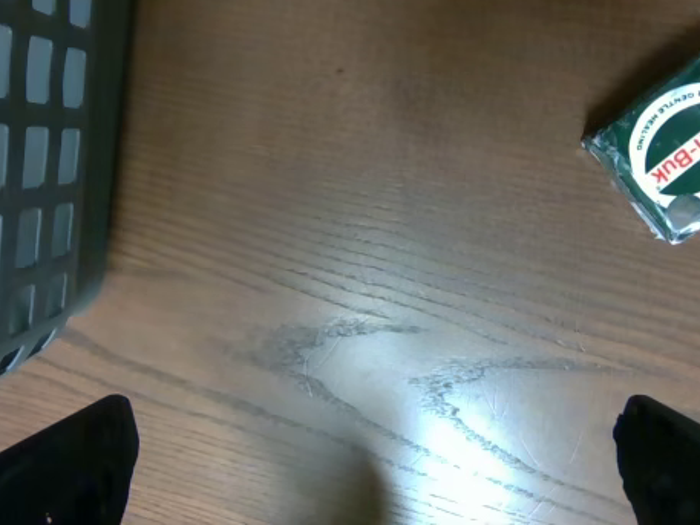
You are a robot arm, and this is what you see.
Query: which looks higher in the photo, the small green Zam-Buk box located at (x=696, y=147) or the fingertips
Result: the small green Zam-Buk box located at (x=696, y=147)
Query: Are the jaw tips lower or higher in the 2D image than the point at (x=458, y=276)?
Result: lower
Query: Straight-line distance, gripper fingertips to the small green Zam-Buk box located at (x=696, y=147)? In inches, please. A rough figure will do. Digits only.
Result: 8
